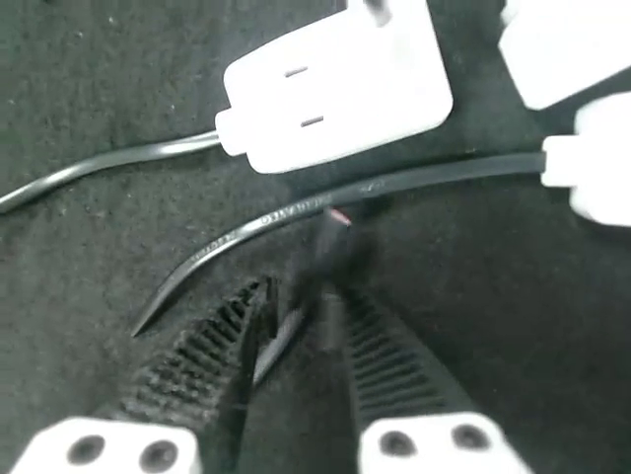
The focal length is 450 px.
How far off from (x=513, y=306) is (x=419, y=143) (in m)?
0.049

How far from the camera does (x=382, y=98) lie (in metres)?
0.095

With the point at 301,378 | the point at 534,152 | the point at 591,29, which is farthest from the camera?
the point at 301,378

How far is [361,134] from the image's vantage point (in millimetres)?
99

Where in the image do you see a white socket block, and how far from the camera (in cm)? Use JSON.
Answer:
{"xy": [334, 89], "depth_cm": 9.7}

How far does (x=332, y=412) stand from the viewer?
0.433ft

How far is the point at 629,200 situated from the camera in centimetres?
9.3

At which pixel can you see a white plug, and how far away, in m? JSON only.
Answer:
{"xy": [591, 178], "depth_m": 0.095}

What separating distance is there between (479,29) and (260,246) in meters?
0.079

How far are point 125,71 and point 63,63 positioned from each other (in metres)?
0.020

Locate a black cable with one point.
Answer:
(395, 188)

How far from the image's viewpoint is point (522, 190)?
11.2 cm

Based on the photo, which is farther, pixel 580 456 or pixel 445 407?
pixel 580 456

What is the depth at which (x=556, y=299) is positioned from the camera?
11.5 cm

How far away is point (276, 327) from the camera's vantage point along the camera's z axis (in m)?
0.129

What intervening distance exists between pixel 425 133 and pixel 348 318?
0.051m

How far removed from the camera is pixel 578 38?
0.274ft

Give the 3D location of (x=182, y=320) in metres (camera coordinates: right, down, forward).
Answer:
(-0.039, 0.027, 0.137)

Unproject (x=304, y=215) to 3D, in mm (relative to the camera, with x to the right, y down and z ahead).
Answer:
(-1, -4, 120)

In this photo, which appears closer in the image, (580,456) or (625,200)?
(625,200)
